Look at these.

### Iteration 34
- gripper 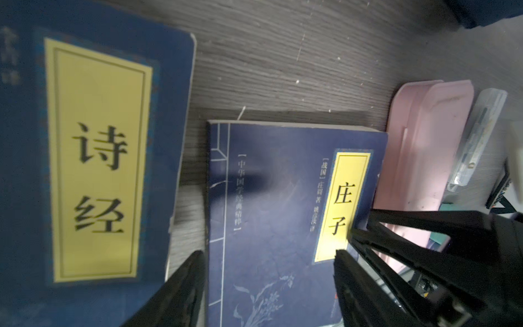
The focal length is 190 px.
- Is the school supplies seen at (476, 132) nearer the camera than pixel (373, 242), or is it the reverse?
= pixel (373, 242)
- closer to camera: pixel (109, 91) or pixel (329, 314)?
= pixel (109, 91)

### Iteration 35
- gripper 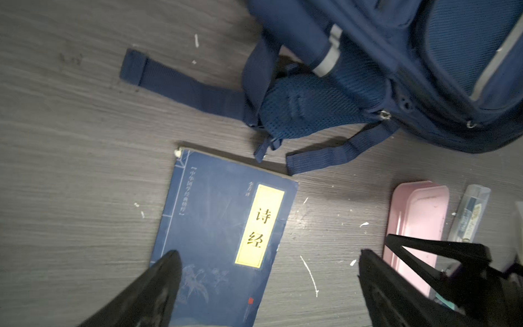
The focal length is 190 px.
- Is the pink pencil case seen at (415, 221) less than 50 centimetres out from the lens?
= yes
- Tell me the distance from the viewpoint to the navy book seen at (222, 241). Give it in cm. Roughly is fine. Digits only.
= 20
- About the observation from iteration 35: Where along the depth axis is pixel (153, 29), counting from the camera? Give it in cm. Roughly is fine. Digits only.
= 16
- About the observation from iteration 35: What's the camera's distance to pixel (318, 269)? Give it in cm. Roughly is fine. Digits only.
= 26

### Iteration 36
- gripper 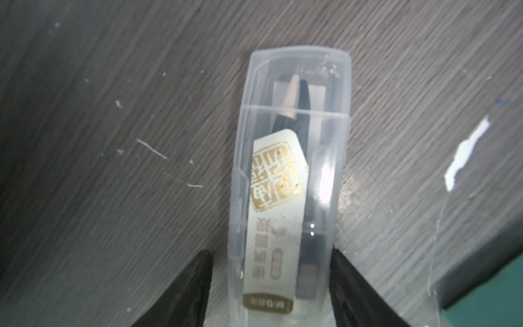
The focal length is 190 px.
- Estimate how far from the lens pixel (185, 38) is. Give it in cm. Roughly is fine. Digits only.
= 8
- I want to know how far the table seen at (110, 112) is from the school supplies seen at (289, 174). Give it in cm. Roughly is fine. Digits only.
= 9
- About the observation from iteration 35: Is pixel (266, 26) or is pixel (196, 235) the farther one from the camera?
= pixel (196, 235)
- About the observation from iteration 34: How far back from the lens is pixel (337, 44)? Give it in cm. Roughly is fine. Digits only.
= 12
